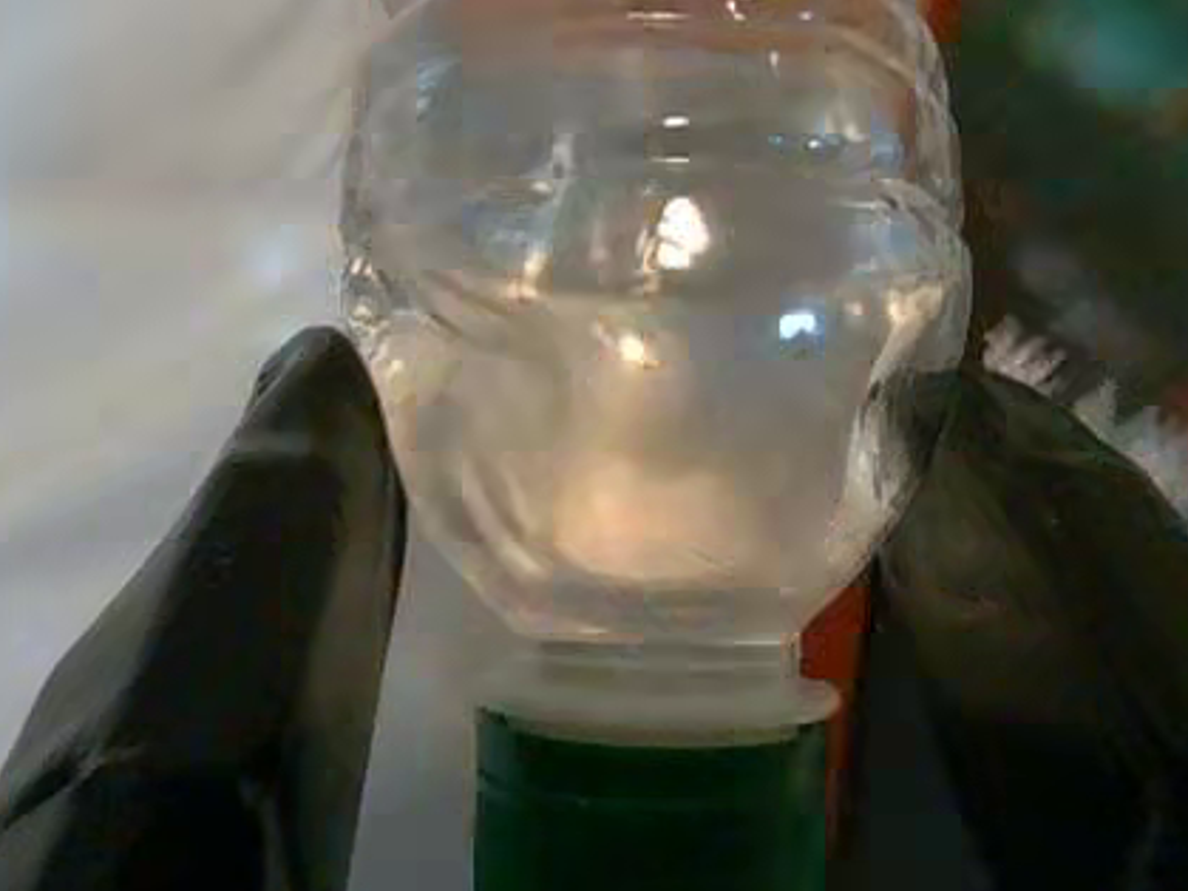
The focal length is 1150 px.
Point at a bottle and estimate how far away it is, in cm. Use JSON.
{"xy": [656, 259], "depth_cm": 8.5}
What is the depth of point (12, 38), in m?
0.14
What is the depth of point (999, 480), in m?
0.08
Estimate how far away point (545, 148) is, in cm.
8.9
